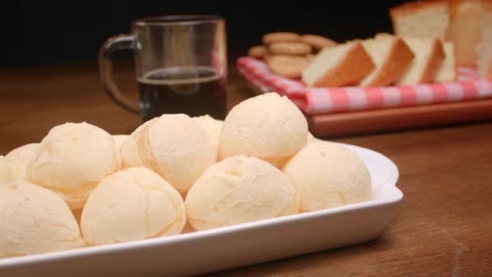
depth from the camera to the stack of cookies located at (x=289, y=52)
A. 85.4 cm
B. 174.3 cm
A
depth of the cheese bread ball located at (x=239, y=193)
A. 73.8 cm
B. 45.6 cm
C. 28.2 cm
B
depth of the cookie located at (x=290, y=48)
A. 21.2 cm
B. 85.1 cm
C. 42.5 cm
B
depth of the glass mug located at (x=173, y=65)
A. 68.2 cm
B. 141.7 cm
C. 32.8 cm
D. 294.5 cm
A
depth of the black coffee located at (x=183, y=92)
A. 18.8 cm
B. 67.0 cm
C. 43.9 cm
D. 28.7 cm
B
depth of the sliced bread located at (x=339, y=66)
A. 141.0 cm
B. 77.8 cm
B
